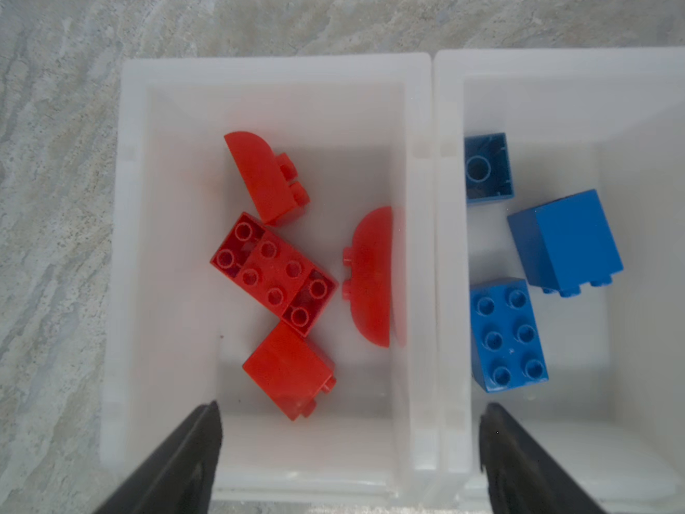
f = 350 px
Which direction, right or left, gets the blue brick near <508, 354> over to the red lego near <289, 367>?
Left.
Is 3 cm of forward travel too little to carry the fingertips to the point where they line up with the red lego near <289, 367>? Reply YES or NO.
YES.
